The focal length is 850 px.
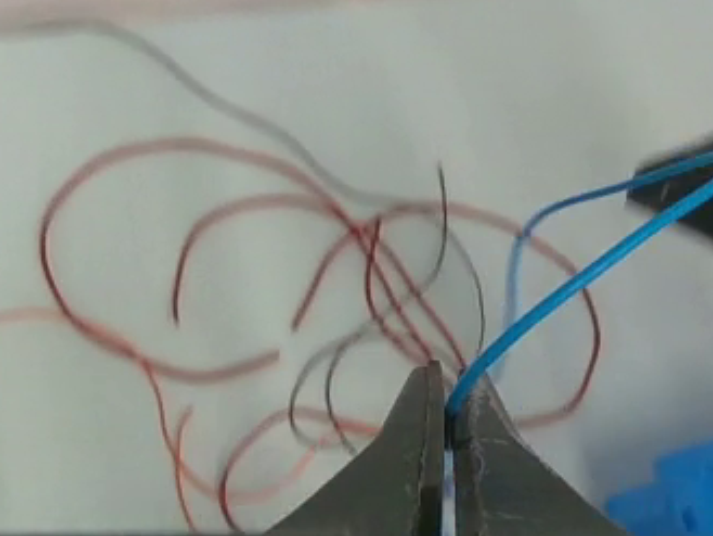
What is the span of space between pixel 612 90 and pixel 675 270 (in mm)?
157

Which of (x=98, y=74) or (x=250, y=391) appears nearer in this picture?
(x=250, y=391)

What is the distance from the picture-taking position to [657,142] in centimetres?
64.9

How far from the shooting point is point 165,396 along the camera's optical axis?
52.7cm

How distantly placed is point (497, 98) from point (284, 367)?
26.4 cm

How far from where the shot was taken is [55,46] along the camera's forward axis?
60.5 centimetres

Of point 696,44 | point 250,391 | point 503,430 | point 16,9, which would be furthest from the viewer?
point 696,44

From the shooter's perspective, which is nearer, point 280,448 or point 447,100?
point 280,448

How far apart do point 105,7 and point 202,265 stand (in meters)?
0.21

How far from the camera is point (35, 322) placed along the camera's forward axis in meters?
0.53

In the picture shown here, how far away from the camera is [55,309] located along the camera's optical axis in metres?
0.54

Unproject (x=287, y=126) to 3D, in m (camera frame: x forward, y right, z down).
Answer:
(0.606, -0.047, -0.099)

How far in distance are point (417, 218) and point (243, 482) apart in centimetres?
21.2

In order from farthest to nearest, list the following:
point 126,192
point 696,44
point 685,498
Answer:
point 696,44
point 126,192
point 685,498

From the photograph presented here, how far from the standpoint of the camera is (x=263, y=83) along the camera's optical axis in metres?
0.62

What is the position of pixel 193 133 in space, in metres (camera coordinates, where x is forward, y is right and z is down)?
(0.595, -0.109, -0.092)

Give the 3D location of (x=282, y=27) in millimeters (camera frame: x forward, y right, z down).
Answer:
(637, -53, -177)

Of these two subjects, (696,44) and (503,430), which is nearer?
(503,430)

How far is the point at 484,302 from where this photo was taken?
578mm

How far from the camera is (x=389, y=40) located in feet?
2.12

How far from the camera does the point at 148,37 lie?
2.025 ft

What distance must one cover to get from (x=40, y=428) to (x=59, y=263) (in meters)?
0.10

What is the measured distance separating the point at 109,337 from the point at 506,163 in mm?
299
